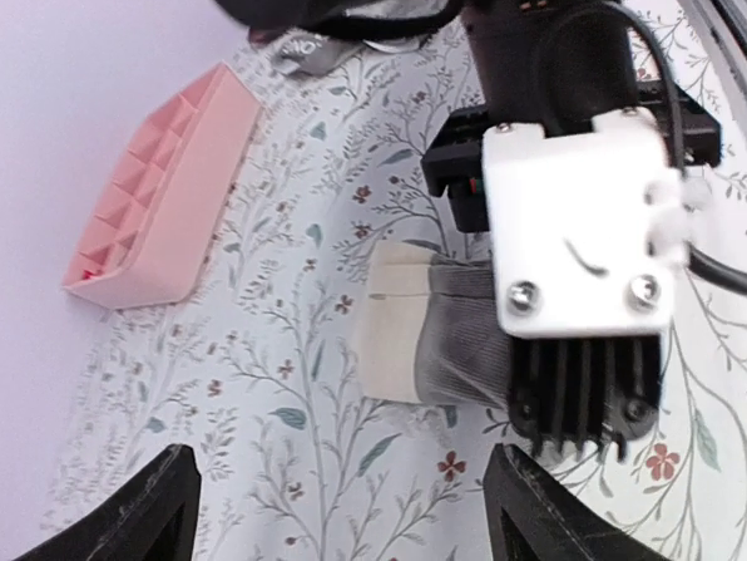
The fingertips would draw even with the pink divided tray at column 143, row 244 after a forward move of 268 mm.
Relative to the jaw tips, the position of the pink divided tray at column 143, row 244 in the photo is higher.
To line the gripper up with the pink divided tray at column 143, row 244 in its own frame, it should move 183 mm left and 61 mm down.
